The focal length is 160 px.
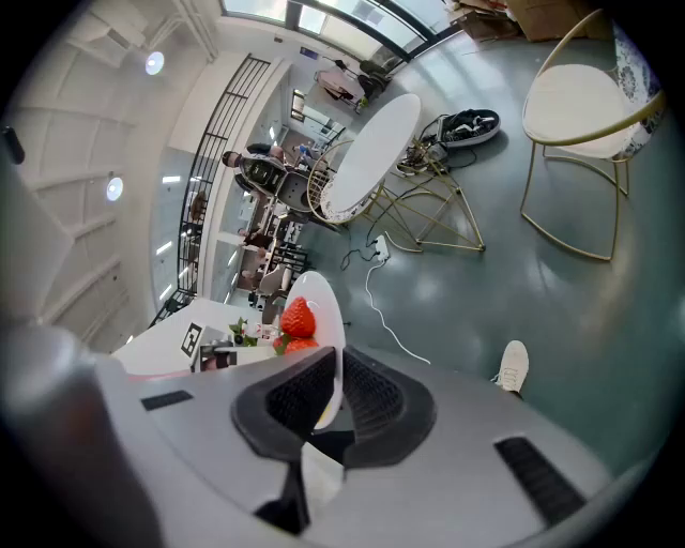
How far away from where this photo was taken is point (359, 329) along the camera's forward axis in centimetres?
129.7

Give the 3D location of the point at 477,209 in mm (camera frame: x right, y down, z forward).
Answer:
(727, -332, 680)

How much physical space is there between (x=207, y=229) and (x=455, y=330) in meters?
5.75

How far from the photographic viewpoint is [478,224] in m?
0.67

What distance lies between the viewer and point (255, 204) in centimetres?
418.3

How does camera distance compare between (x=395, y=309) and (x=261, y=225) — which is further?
(x=261, y=225)

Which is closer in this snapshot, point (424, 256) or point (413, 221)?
point (424, 256)

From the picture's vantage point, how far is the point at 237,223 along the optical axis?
178.81 inches

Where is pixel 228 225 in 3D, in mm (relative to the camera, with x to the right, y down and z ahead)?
(-3526, -1444, 4361)

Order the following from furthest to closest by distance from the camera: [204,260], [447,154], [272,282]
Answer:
1. [204,260]
2. [272,282]
3. [447,154]

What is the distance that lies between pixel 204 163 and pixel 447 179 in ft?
18.38

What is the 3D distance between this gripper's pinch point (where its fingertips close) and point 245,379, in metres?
0.06

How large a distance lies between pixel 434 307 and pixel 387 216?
88.5cm

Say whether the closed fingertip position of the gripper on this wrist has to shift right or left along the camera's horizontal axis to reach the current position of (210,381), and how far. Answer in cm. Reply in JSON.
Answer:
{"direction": "left", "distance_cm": 5.0}

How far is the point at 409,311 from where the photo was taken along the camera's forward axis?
3.056ft

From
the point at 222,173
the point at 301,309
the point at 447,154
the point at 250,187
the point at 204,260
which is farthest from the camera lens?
the point at 204,260

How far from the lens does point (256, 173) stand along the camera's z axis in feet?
4.69

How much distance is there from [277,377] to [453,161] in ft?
4.50

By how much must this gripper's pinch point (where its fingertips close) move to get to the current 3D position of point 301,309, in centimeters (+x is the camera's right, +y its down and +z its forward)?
(-2.9, -1.8, 3.6)

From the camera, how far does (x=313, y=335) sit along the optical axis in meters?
0.14

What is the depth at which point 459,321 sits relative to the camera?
655 mm

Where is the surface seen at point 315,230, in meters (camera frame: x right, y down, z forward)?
(-0.560, -0.875, 3.377)

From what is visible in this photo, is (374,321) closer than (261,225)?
Yes

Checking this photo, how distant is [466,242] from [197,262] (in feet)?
21.70

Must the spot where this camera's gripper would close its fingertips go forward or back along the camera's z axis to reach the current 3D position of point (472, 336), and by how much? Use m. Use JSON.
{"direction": "forward", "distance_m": 0.474}

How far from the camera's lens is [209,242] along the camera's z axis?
13.425 ft

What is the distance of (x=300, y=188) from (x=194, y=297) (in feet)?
19.88
